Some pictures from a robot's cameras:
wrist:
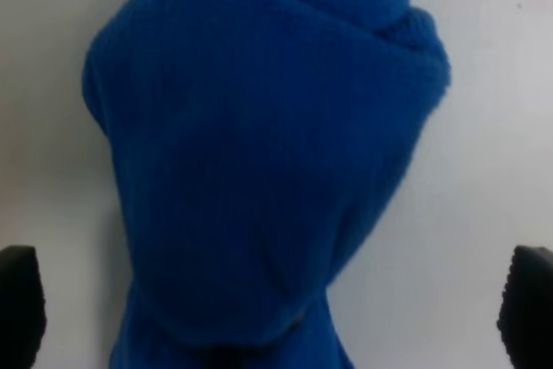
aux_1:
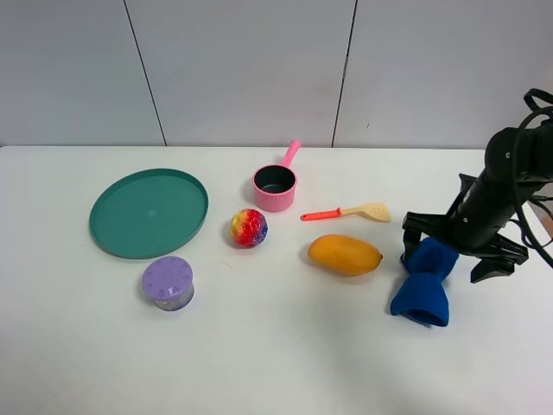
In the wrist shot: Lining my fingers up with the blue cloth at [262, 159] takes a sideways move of 0.3 cm left.
